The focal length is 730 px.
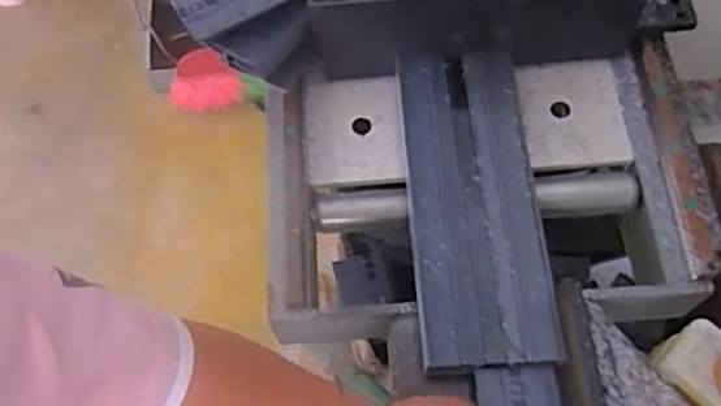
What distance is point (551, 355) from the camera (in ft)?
1.90

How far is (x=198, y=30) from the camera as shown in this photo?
632 millimetres

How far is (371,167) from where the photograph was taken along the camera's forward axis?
0.70 metres

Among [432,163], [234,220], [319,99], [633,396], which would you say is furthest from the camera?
[234,220]

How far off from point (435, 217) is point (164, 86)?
3.858 ft

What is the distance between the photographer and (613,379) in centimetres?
59.4

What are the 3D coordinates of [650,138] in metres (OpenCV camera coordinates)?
(0.277, -0.062, 0.699)

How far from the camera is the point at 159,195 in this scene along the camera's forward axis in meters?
1.52

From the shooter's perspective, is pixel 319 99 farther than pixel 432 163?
Yes

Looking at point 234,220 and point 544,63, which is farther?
point 234,220

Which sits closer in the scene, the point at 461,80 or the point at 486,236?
the point at 486,236

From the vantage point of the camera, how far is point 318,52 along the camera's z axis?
687 millimetres

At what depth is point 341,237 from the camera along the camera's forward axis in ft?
3.18

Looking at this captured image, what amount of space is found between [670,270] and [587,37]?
9.18 inches

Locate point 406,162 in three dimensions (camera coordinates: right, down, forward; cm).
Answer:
(4.4, -3.9, 69.8)

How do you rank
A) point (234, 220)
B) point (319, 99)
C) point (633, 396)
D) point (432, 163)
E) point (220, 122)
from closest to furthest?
point (633, 396), point (432, 163), point (319, 99), point (234, 220), point (220, 122)

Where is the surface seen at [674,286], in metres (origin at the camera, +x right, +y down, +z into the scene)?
(0.272, 0.073, 0.634)

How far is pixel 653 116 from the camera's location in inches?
28.08

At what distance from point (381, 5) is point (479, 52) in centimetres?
11.8

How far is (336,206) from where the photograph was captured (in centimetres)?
69.1

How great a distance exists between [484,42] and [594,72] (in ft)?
0.41

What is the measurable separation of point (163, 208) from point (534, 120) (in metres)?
0.98

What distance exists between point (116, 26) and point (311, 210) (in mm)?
1309
